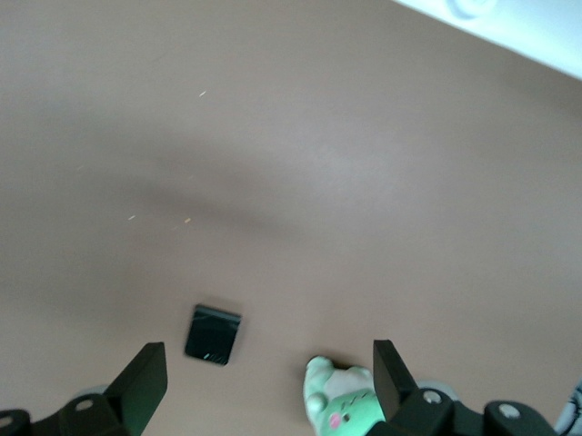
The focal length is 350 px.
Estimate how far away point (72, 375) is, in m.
0.55
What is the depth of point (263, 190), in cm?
51.7
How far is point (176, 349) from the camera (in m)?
0.55
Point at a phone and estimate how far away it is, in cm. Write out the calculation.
Location: (213, 335)
Endpoints: (189, 329), (233, 341)
Apparent span = sqrt((233 - 189)**2 + (341 - 329)**2) = 46 px
Physical span ~ 7.0 cm
Depth = focal length * physical span / apparent span = 350 * 7.0 / 46 = 53.3 cm
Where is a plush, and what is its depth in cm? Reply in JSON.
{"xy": [345, 405], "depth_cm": 42.9}
